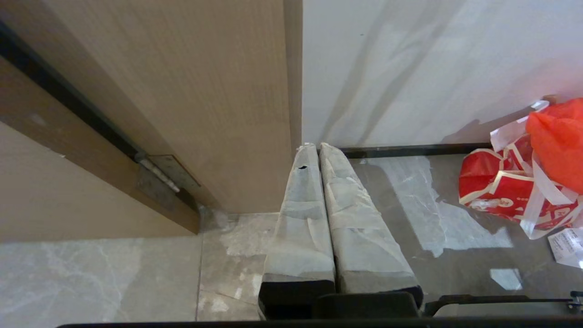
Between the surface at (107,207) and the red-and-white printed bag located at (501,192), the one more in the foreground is the surface at (107,207).
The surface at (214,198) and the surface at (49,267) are 0.470 metres apart.
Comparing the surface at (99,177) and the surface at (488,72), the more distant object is the surface at (488,72).
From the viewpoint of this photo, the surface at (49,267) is 0.736 metres away.
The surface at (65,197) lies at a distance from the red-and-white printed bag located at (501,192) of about 0.795 metres.
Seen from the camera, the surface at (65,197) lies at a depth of 0.441 metres.
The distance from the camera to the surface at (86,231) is 0.654 metres.
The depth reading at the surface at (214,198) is 0.672 metres.
